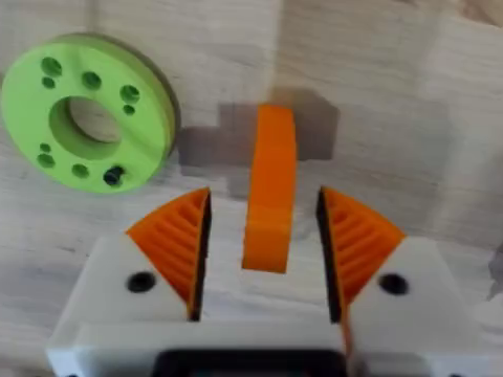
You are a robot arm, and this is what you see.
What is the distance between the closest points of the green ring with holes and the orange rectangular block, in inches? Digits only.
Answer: 1.8
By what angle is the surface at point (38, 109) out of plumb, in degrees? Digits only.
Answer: 87
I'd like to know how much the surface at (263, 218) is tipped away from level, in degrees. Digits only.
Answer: 39
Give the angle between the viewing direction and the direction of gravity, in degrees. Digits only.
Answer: 35
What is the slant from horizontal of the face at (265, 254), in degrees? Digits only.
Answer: 18
